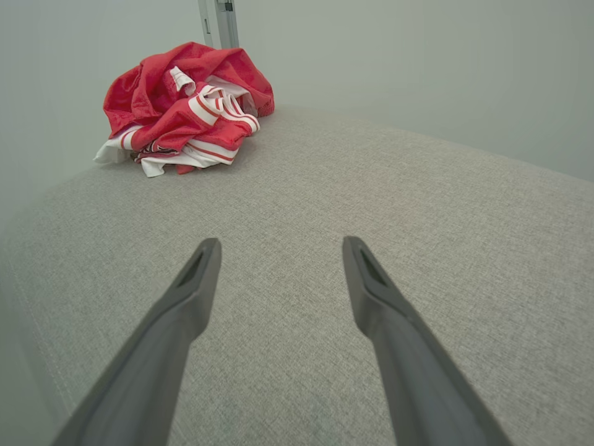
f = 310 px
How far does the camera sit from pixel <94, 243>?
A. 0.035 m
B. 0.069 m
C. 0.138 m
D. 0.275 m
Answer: D
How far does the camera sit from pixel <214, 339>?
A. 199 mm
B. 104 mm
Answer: A
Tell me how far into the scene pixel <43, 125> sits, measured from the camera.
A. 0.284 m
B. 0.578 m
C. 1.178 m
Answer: B
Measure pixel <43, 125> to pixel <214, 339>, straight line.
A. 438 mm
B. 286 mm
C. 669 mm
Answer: C
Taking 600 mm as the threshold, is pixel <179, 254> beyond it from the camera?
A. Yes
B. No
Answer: B
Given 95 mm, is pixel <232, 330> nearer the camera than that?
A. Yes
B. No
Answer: B
